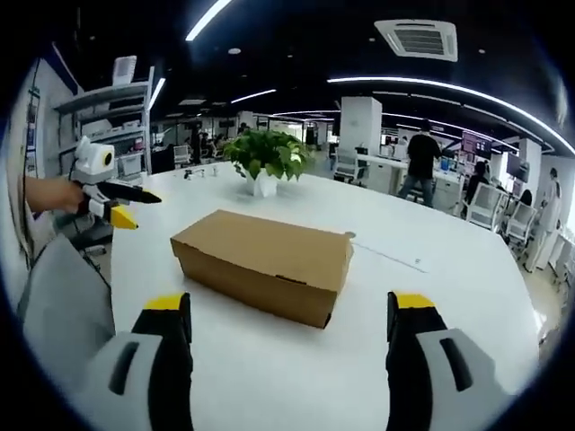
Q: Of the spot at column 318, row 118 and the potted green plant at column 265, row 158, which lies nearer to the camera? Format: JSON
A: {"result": "potted green plant at column 265, row 158"}
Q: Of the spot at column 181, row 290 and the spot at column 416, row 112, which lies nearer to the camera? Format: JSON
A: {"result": "spot at column 181, row 290"}
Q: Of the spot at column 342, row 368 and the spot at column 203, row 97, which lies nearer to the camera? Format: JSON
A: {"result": "spot at column 342, row 368"}
